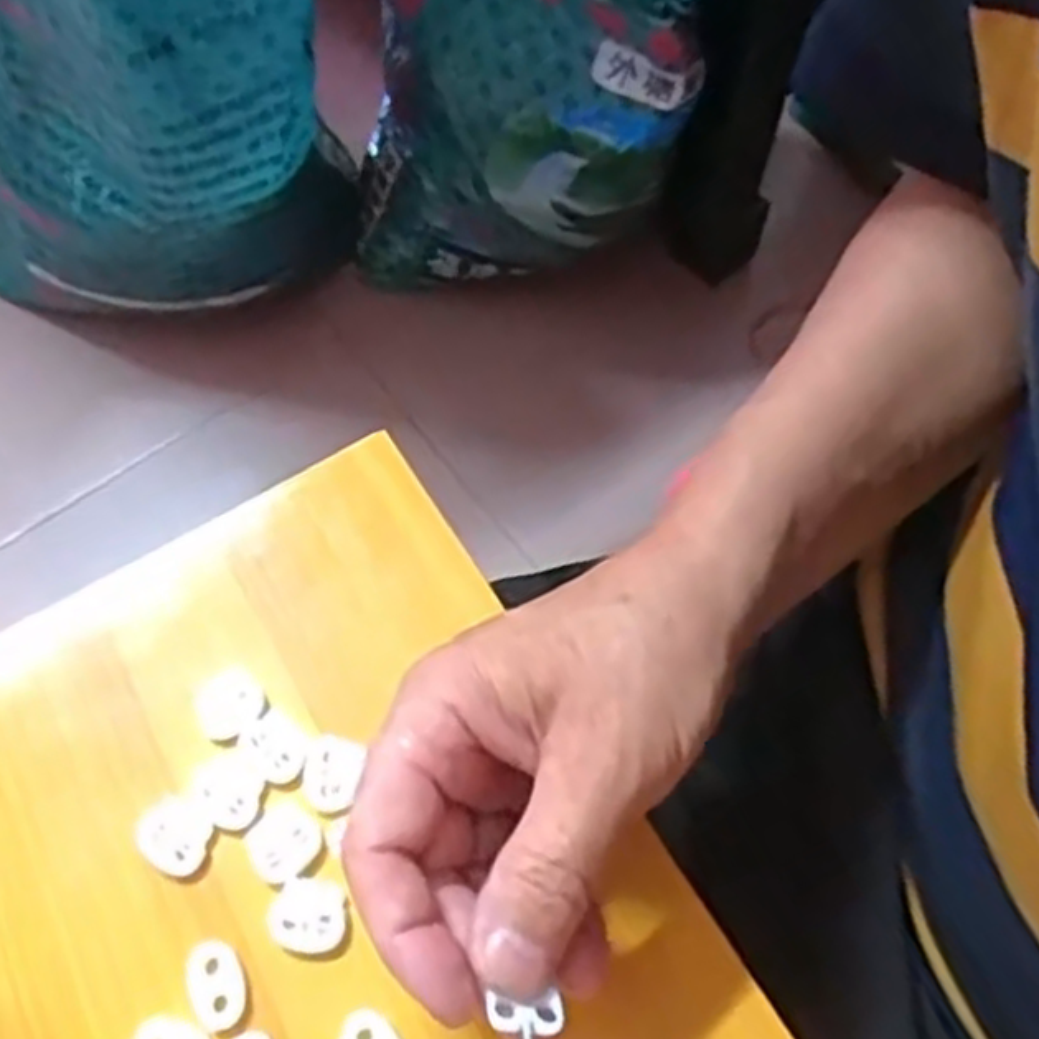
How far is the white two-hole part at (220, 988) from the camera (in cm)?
31.8
